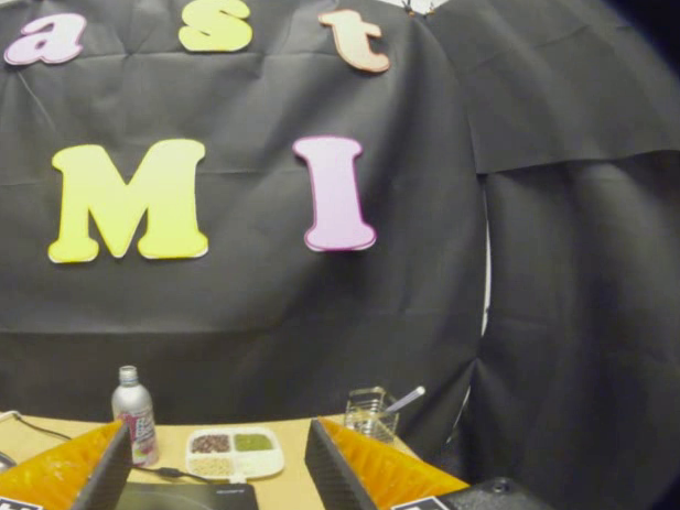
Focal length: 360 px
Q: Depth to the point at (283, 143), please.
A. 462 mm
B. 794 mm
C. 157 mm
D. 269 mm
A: B
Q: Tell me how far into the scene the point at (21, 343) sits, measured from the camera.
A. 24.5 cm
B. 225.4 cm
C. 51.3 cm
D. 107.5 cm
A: C
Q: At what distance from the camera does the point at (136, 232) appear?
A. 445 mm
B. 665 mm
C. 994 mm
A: B
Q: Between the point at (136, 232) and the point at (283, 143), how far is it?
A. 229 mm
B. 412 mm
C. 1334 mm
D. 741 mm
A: B
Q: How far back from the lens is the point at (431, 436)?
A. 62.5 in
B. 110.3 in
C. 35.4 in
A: C
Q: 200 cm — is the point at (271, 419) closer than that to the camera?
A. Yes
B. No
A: A
